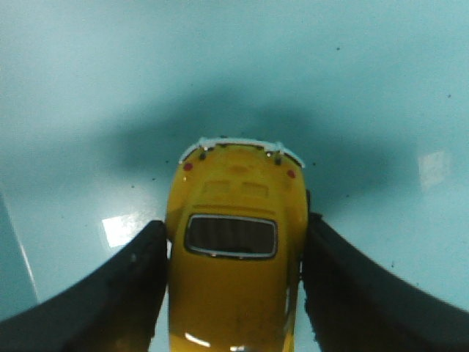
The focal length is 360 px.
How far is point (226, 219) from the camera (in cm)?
10.2
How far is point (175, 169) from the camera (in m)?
0.15
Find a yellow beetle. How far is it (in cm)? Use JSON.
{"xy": [237, 213], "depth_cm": 10.2}
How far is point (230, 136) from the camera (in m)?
0.15
